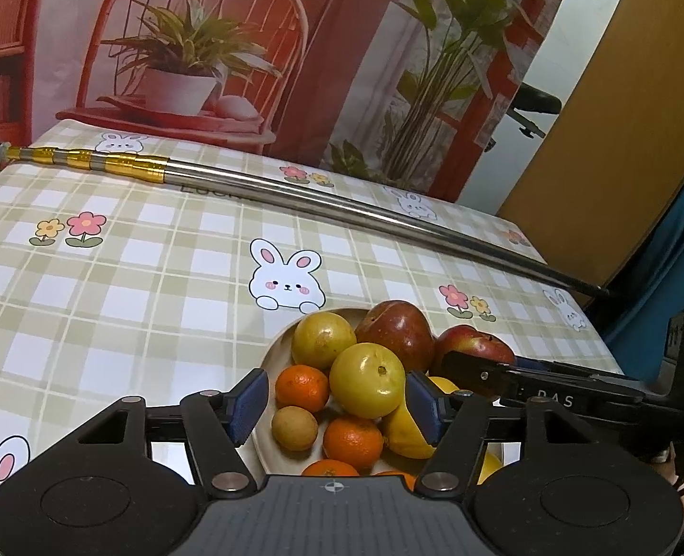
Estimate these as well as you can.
Question: Range to the round plate at x=273, y=352? Give it in inches. Return JSON.
Answer: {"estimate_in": 9.1}

Question: how far away is the small brown fruit at x=294, y=429 from the camera in this shot
Give it in inches. Return JSON.
Answer: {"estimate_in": 7.7}

Question: Is it point x=326, y=12 or point x=272, y=309 that's closer to the camera? Return JSON.
Answer: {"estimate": "point x=272, y=309"}

Question: Estimate how far from the lens the dark red apple at x=397, y=328 is. Give it in inches. Return JSON.
Answer: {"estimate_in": 9.7}

Question: Give the depth of point x=209, y=425 relative to the camera. Give it in inches. Return JSON.
Answer: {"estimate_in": 3.1}

Question: What's the range from the camera to point x=149, y=262? Give it in inches. Return JSON.
Answer: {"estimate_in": 11.0}

Question: Which of these is closer to the viewer: point x=614, y=356 or point x=506, y=319? Return JSON.
Answer: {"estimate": "point x=506, y=319"}

